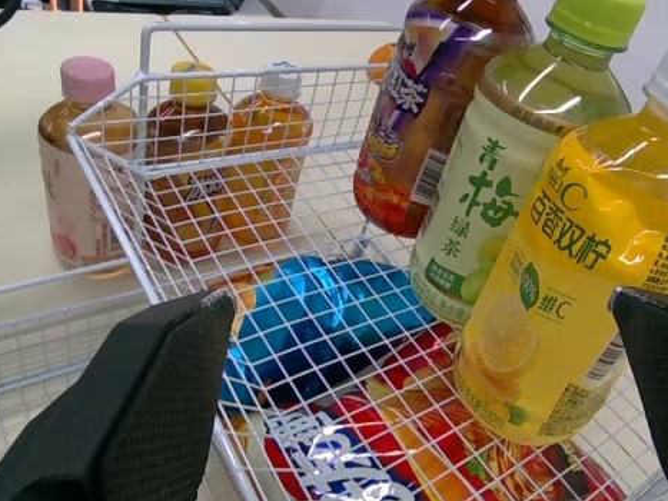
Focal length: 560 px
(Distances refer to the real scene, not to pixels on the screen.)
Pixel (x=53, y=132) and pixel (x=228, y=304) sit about 11.5 inches from each other.
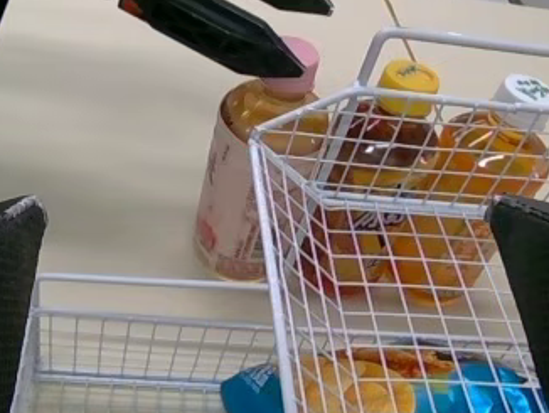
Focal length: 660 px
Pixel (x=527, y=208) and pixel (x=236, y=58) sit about 9.0 inches from each other.
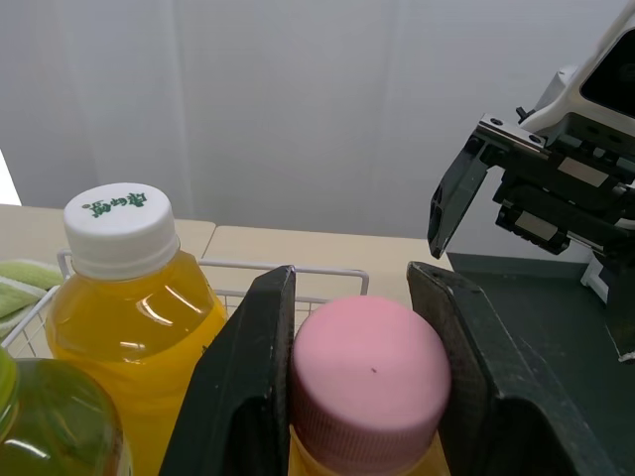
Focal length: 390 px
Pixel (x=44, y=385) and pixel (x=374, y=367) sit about 3.7 inches from each other.
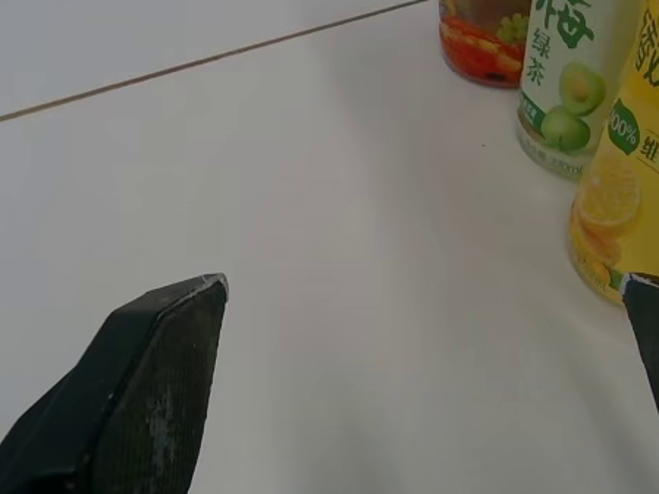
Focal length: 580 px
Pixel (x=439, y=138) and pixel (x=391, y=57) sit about 2.3 inches from each other.
